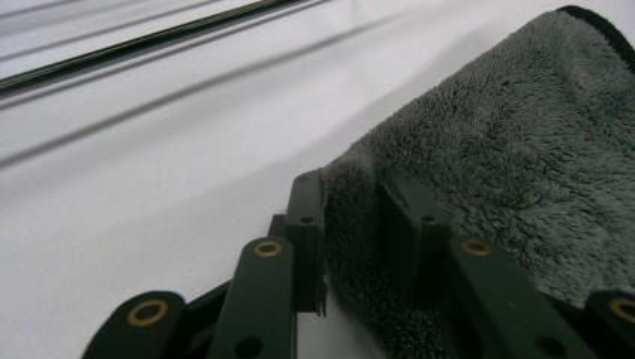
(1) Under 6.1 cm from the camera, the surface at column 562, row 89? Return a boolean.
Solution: False
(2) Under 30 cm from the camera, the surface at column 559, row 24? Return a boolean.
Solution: True
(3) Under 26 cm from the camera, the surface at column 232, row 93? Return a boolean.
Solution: True
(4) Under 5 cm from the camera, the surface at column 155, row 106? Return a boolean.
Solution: False
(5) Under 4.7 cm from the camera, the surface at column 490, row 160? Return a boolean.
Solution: False
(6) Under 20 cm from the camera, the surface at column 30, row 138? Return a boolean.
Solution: True
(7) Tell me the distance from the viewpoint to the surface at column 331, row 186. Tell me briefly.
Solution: Roughly 9.2 cm.
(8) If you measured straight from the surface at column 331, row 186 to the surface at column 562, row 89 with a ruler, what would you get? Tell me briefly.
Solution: About 9.7 cm, straight-line.
